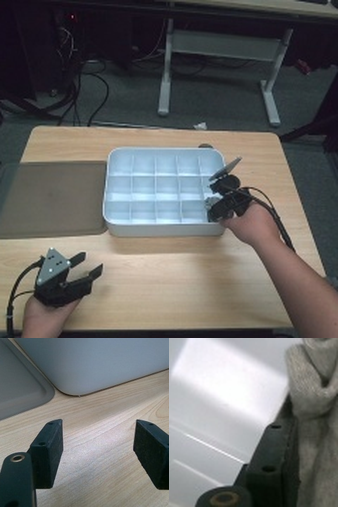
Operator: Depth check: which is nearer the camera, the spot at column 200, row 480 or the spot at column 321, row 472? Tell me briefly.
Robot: It looks like the spot at column 321, row 472 is nearer.
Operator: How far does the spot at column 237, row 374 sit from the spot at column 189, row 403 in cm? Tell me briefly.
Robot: It comes to 2.7 centimetres.
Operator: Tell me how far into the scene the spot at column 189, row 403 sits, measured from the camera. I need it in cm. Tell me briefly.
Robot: The depth is 16.9 centimetres.
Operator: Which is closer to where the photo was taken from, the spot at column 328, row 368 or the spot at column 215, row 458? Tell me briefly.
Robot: The spot at column 328, row 368 is in front.
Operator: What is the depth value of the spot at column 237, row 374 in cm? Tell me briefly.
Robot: It's 16.6 centimetres away.
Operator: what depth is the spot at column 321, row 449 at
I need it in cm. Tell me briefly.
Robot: Approximately 9.6 centimetres.
